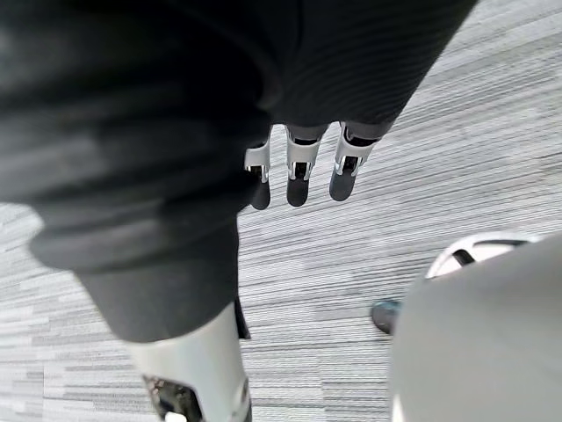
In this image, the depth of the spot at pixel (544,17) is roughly 51.3 cm.
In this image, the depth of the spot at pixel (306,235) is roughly 64.0 cm.
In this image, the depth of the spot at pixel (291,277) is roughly 64.0 cm.
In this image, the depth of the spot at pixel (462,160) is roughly 53.7 cm.
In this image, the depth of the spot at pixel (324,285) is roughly 60.9 cm.
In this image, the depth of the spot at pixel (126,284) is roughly 5.8 cm.
